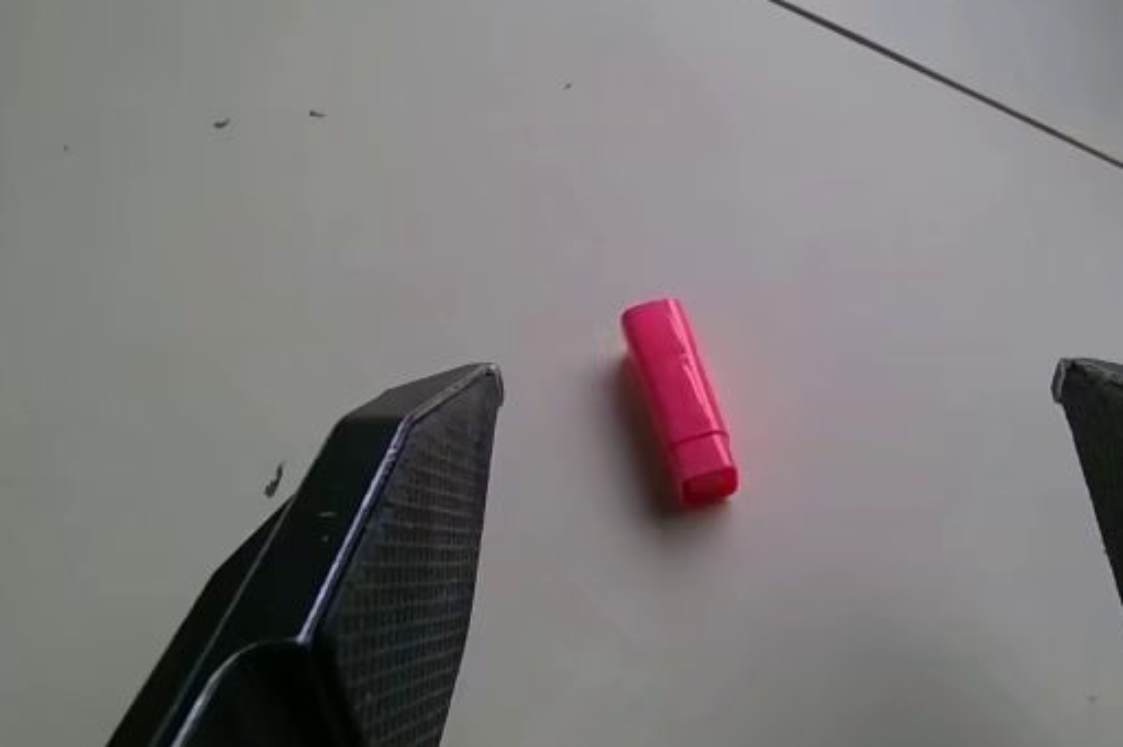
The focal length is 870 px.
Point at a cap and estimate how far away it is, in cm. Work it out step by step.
Position in the image: (682, 403)
Opposite edges: (649, 303), (711, 504)
Size in the image = √((711 − 649)² + (504 − 303)²) = 210 px
True size ≈ 3.4 cm
Distance from the camera = focal length × true size ÷ size in the image = 870 × 3.4 ÷ 210 = 14.1 cm
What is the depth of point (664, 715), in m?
0.109
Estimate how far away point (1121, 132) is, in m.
0.173
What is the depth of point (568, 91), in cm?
19.3
